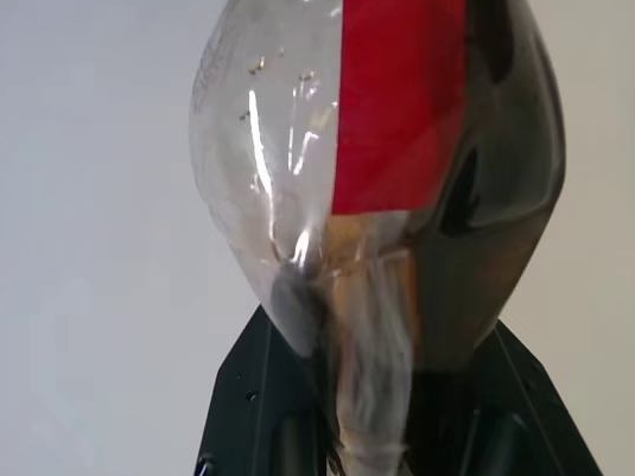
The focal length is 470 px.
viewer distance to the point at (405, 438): 7 cm
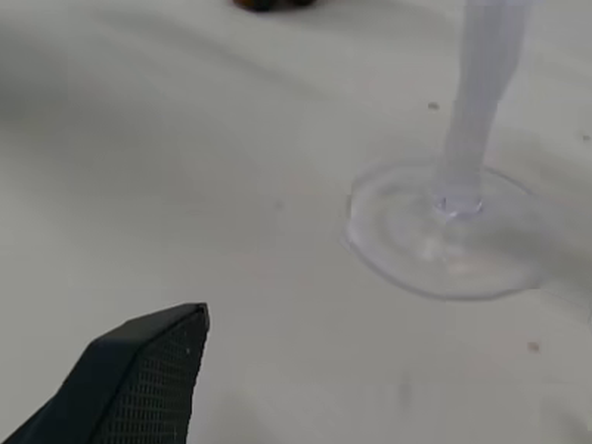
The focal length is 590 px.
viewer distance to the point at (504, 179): 21 cm
